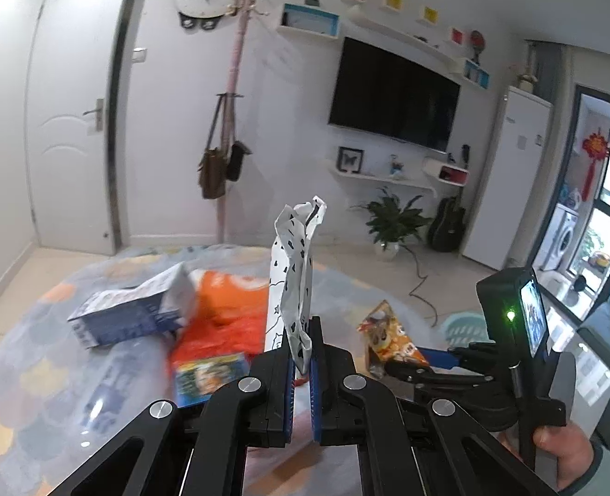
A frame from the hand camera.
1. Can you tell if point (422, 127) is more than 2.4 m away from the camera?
nope
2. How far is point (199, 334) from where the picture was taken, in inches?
8.9 in
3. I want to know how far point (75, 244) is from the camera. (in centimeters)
149.3 cm
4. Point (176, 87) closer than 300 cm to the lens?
yep
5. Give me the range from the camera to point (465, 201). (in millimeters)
2361 mm
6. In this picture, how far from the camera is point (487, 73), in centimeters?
173.7 cm
